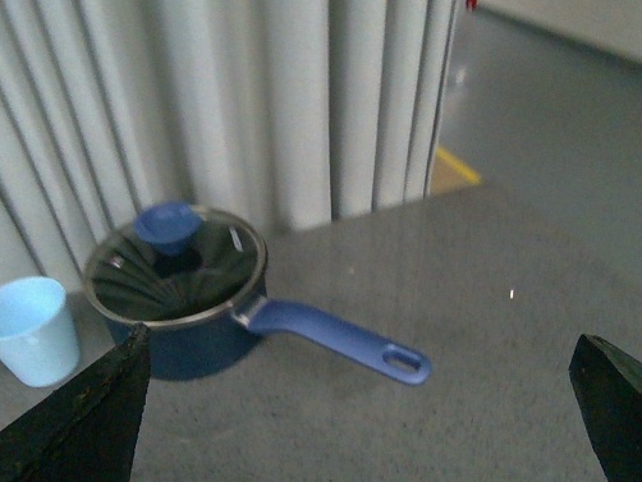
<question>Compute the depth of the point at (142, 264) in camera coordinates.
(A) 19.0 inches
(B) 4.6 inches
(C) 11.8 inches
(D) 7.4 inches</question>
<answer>A</answer>
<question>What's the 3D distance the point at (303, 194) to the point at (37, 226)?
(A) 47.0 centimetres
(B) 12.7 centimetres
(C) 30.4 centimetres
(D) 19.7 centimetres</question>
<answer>C</answer>
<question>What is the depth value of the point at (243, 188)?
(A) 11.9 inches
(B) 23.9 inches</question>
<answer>B</answer>
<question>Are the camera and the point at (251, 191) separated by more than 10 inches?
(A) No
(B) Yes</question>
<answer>B</answer>
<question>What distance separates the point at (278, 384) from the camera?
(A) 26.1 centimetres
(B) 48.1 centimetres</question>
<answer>B</answer>
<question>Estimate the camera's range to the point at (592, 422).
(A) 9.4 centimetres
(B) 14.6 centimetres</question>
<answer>A</answer>
